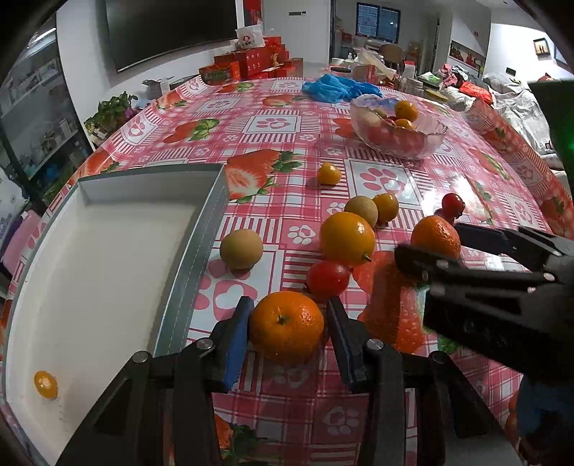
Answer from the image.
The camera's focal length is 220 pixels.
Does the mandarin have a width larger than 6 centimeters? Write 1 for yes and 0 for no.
0
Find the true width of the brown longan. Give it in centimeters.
2.8
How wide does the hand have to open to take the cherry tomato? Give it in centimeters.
2.5
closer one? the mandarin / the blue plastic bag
mandarin
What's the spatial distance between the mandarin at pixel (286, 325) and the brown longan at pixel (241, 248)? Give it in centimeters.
5.7
